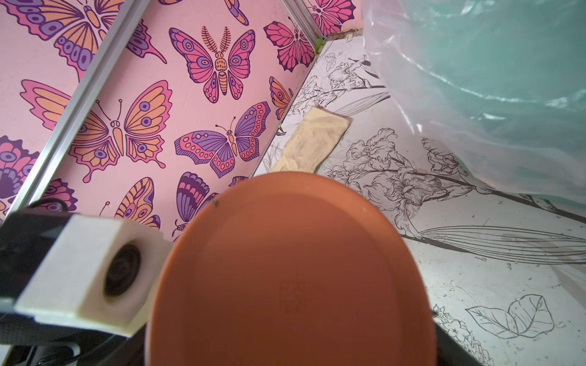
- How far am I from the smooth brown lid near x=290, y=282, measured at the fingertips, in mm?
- 36 mm
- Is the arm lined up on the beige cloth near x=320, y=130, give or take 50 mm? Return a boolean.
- False
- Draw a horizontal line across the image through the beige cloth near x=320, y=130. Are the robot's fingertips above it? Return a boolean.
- False
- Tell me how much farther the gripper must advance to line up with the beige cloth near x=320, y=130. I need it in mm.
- 419 mm
